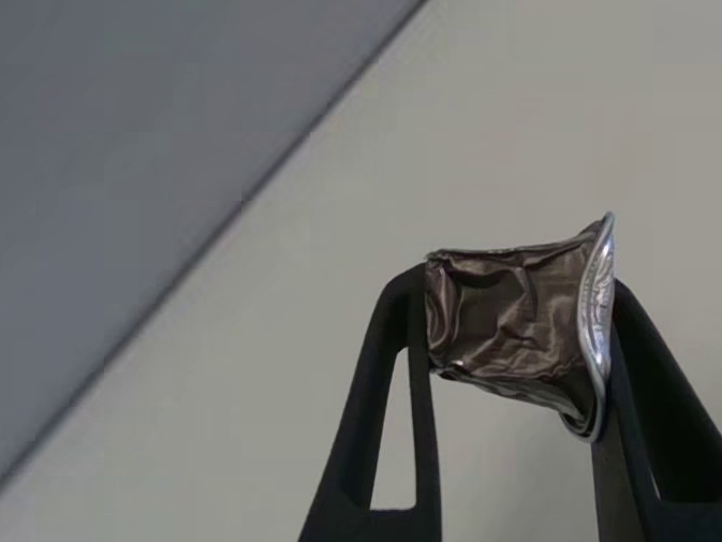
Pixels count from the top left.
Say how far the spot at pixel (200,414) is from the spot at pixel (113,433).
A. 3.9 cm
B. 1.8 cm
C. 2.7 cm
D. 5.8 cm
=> A.
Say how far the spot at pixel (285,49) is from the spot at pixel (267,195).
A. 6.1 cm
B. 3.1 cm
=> A.
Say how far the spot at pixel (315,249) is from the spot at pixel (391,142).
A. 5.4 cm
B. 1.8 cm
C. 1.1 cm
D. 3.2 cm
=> A.
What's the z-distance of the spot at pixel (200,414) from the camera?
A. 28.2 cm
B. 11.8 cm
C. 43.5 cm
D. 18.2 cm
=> A.
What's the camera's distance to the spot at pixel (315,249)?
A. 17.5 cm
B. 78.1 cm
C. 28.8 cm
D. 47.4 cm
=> C.
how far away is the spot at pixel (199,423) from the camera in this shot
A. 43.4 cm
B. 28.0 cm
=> B.
